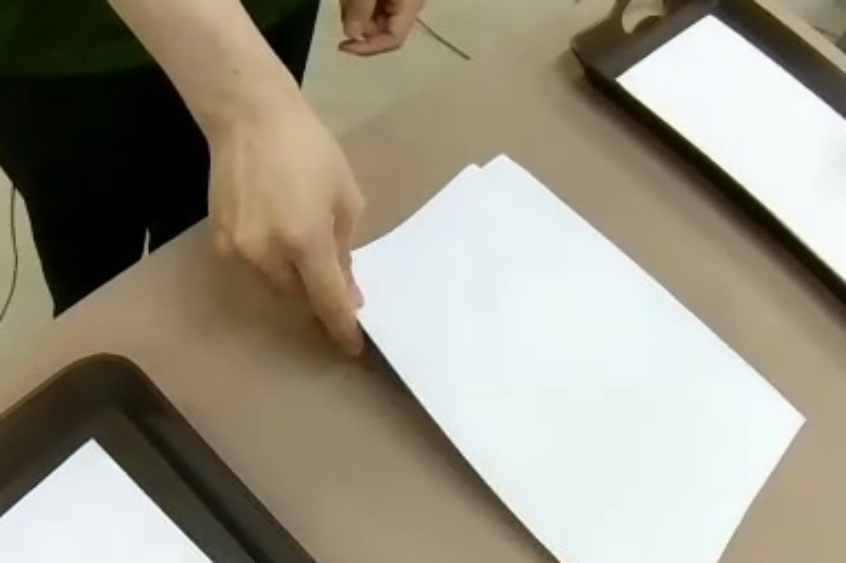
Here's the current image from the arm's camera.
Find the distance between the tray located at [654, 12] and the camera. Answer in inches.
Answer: The depth is 27.4 inches.
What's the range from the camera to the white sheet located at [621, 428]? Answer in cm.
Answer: I'd estimate 49.2 centimetres.
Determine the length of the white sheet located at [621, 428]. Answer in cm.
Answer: Maybe 29.9 centimetres.
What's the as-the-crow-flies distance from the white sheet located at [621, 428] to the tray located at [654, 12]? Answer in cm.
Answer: ~45.9 centimetres
